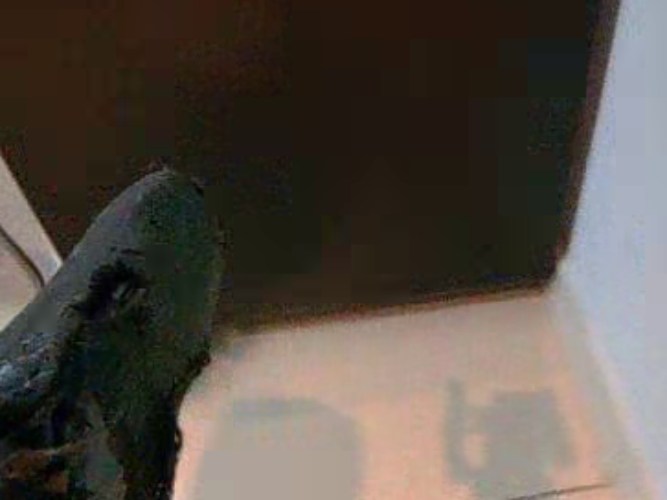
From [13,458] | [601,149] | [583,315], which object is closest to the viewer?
[13,458]

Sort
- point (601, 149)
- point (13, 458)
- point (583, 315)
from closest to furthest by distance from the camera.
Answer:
point (13, 458), point (601, 149), point (583, 315)

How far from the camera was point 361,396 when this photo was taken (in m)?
0.899

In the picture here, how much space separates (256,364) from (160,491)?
2.862 feet

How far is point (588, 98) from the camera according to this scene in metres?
0.708

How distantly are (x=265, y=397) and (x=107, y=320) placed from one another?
0.863 meters

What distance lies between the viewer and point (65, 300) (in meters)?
0.074

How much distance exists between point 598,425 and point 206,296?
0.817 metres

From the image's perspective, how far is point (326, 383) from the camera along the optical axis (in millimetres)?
913

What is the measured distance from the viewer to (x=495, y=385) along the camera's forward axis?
879 mm

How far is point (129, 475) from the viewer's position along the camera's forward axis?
7.6 cm

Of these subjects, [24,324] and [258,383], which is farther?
[258,383]

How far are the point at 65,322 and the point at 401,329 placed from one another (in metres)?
0.879

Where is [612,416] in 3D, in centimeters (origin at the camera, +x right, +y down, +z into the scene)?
(31.4, 18.7, 83.2)

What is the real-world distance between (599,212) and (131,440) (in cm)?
77.6

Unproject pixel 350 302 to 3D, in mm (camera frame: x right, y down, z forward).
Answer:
(22, 64, 941)

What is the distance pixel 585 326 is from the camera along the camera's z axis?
2.935 feet

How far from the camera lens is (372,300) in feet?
3.091

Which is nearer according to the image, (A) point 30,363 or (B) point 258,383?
(A) point 30,363

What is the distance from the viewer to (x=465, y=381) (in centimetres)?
88.9

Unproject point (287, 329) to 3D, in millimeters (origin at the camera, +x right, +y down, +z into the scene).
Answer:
(-56, 98, 962)

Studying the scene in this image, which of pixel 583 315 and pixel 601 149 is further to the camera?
pixel 583 315

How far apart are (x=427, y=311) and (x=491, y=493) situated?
23.2 centimetres
